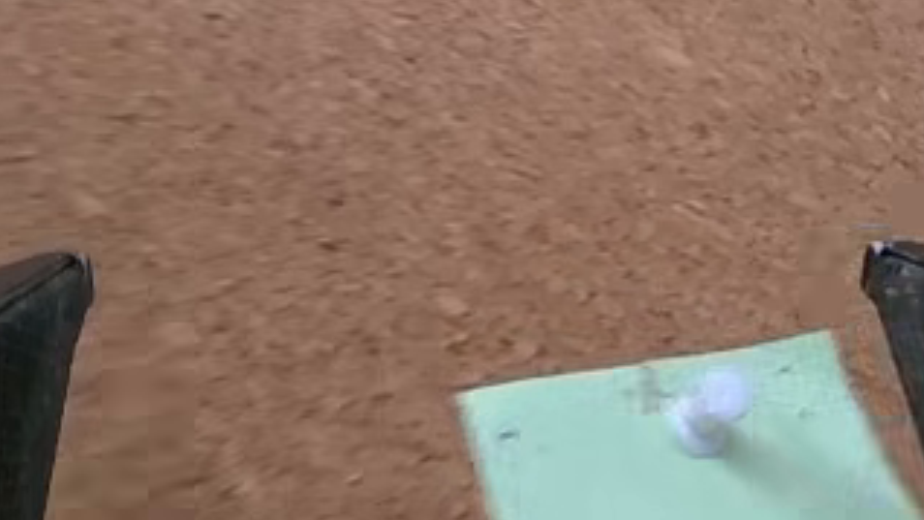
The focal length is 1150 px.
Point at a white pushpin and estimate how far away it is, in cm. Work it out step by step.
Position in the image: (707, 413)
Edge pixels: (679, 444), (745, 378)
Size in pixels = √((745 - 679)² + (444 - 378)²) = 93 px
Physical size ≈ 1.2 cm
Depth = focal length × physical size / size in pixels = 1150 × 1.2 / 93 = 14.8 cm
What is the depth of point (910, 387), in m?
0.097
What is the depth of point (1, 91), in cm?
17.4
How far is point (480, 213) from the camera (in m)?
0.164
